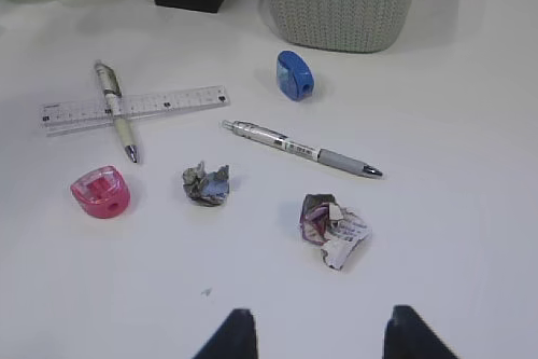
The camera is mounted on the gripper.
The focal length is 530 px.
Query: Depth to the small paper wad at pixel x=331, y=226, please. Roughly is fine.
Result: approx. 39 centimetres
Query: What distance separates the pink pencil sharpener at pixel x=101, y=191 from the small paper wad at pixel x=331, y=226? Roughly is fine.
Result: approx. 18 centimetres
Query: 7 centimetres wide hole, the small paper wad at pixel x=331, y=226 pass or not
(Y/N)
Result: Y
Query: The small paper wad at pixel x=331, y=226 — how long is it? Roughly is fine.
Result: approx. 5 centimetres
